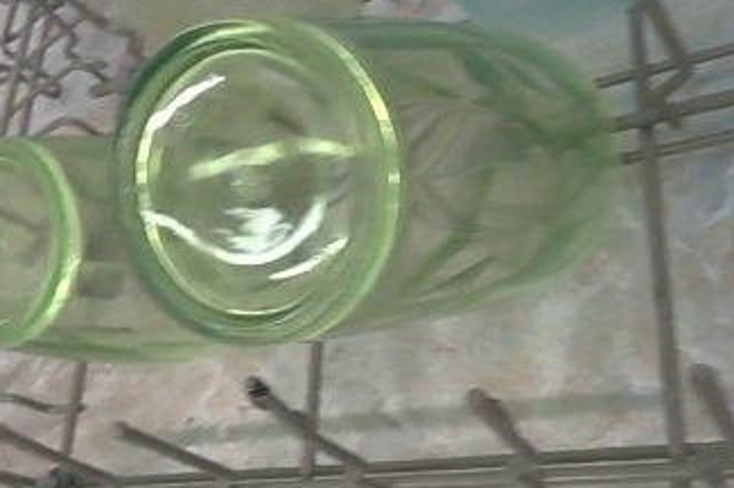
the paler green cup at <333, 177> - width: 6 cm.
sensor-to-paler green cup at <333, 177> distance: 15 cm.
